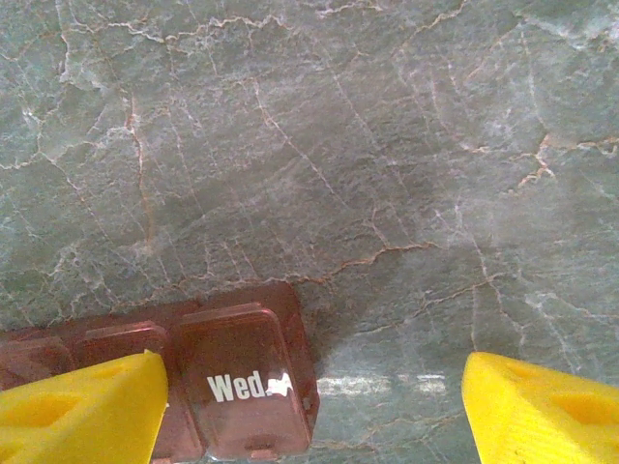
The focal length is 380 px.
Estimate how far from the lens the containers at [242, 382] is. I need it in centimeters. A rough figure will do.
9 cm.

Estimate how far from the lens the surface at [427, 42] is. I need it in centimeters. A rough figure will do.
9 cm.

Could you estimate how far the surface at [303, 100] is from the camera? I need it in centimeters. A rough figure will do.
10 cm.

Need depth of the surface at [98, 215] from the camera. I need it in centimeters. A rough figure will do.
11 cm.

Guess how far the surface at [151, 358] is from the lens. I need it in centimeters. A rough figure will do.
9 cm.

